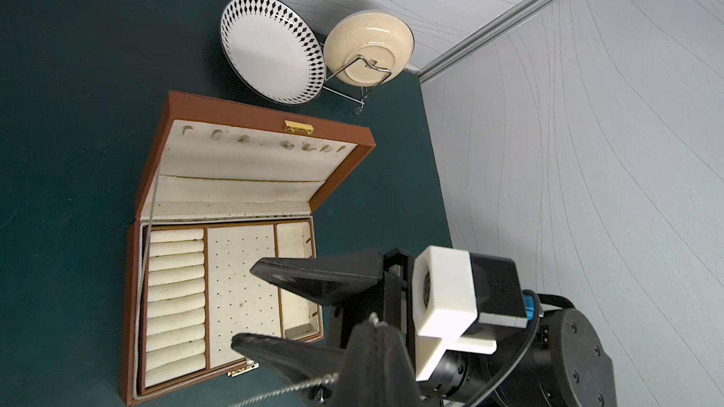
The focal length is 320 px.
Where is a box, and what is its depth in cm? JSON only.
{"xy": [244, 169], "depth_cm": 38.5}
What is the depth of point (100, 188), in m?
0.386
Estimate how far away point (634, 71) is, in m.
0.622
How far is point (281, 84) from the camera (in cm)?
60.4
